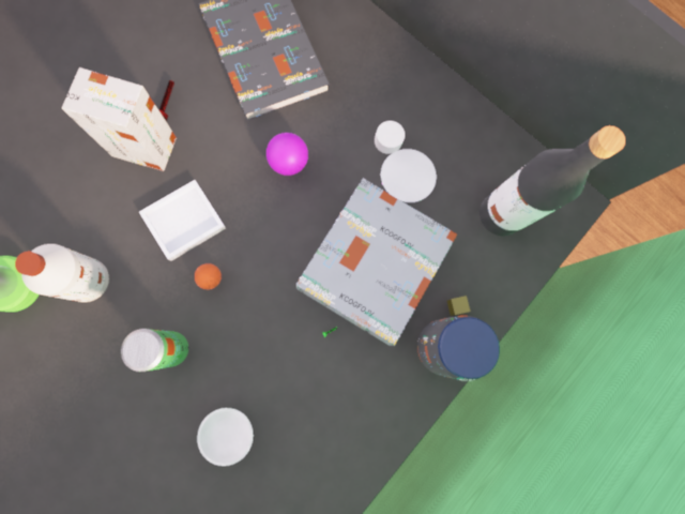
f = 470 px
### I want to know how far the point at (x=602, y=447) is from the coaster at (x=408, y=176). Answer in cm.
roughly 47.8 centimetres

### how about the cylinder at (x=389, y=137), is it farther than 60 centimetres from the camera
yes

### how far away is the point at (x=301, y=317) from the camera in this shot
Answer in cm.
Maybe 75.2 centimetres.

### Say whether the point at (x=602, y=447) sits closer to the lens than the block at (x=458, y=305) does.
yes

